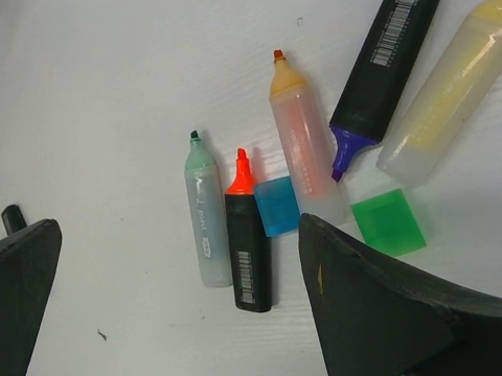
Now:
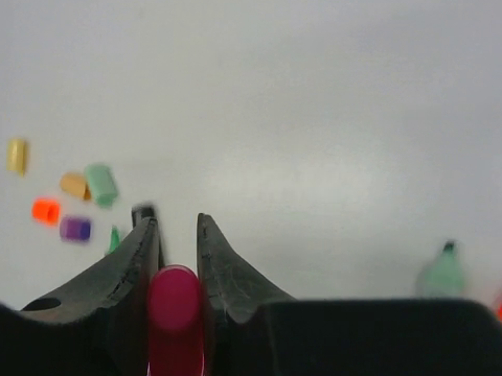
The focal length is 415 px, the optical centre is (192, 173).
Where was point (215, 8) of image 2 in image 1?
[7, 18]
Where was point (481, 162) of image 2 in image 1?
[194, 53]
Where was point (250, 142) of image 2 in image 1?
[57, 117]
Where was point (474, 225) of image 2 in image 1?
[207, 108]
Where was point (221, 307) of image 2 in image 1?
on the gripper
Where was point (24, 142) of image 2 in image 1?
out of view
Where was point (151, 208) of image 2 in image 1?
[13, 207]
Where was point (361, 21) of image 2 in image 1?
out of view
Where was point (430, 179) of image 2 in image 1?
[169, 84]
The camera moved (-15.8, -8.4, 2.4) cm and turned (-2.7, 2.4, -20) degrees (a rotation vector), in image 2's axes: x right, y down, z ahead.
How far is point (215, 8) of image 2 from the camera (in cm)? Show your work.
Same point in image 1: (7, 18)
Lens distortion: small
Corrected for the turn = (7, 18) rotated by (2.7, -2.4, 20) degrees = (52, -67)
Disparity in x = 52 - 215 = -163 px
Pixels from centre = 52 - 192 = -140 px
Depth = (focal length × move right - pixels from centre × move ahead) / disparity = (415 × (-15.8) - (-140) × 2.4) / (-163) = (-6557 - (-336)) / (-163) = -6221 / (-163) = 38.2 cm
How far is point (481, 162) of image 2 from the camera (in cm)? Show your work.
Same point in image 1: (194, 53)
Lens distortion: too large to triangulate
Depth ≈ 25.1 cm
